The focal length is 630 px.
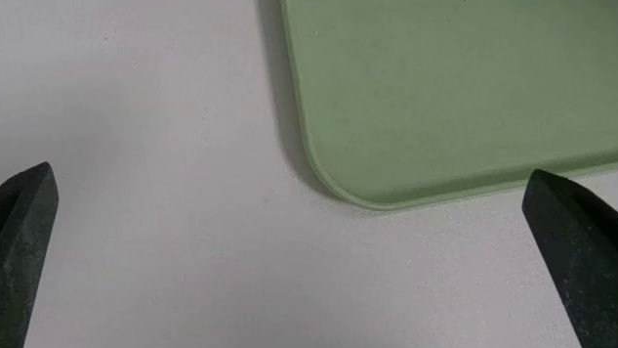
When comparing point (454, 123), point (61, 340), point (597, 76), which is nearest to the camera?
point (61, 340)

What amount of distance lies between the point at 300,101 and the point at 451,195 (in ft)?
0.248

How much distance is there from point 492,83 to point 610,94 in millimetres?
62

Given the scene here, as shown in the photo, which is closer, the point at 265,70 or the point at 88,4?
the point at 88,4

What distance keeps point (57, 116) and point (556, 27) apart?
22.7 centimetres

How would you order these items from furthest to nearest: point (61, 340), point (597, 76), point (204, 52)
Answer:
point (597, 76) > point (204, 52) > point (61, 340)

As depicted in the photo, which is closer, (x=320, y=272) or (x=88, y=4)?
(x=88, y=4)

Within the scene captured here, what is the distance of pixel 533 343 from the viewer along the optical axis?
297 mm

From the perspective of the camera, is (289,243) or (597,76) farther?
(597,76)

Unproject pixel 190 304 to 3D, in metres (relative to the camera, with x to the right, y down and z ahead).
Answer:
(-0.048, 0.053, 0.251)

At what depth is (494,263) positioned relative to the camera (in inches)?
11.57

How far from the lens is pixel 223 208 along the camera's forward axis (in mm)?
257

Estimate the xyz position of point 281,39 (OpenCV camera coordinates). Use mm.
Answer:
(-12, -56, 270)

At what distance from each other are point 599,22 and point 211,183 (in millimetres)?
200

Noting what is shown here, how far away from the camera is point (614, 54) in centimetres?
31.7

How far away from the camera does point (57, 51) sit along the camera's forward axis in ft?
0.790

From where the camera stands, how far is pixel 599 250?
0.102m

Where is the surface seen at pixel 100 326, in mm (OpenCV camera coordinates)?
(-83, 60, 239)

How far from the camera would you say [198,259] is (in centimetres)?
25.3

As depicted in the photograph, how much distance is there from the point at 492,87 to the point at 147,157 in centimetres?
15.7

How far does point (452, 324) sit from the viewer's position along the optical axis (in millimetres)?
286

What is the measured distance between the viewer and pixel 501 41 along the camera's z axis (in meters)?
0.299

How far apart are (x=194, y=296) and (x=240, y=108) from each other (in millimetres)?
80
